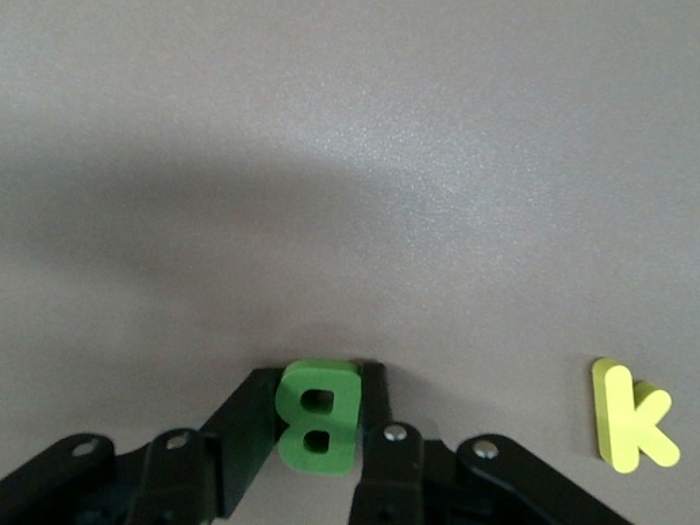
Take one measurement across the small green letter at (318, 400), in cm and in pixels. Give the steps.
True span ≈ 3.3 cm
Edge pixels: (318, 359), (318, 473)
Span in pixels = 473 − 359 = 114 px
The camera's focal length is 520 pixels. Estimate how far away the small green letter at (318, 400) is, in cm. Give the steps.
Depth = focal length × true span / span in pixels = 520 × 3.3 / 114 = 15.1 cm
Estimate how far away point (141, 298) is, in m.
0.150
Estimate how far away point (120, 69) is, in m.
0.148
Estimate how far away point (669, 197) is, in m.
0.164
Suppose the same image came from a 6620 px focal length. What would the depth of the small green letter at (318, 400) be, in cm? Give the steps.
Depth = focal length × true span / span in pixels = 6620 × 3.3 / 114 = 191.6 cm
